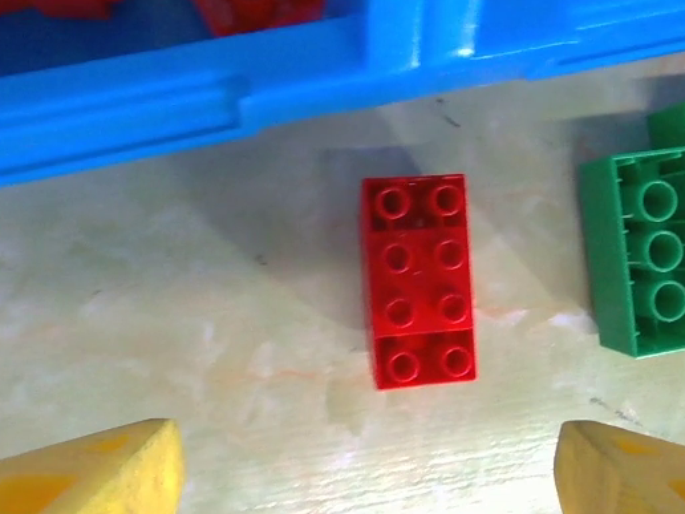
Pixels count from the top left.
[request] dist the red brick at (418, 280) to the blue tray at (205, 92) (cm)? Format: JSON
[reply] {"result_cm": 8.0}
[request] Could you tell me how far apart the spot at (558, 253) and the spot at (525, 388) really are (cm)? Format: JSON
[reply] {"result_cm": 4.9}
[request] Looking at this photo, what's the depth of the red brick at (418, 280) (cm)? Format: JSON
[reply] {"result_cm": 15.6}
